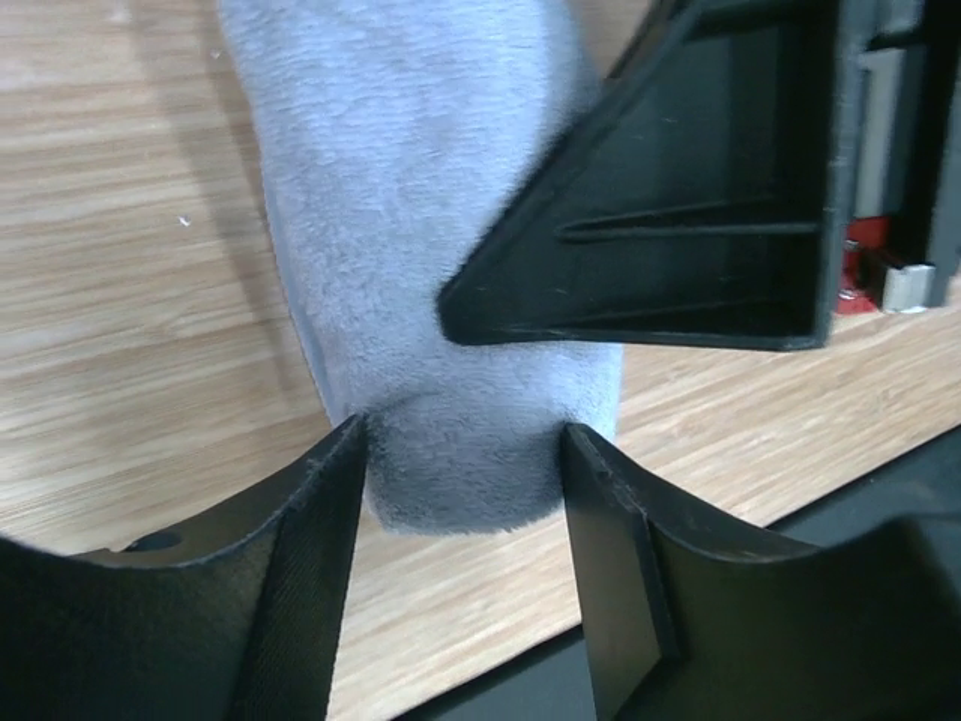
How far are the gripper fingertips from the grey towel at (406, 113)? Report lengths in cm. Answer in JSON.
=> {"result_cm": 7.7}
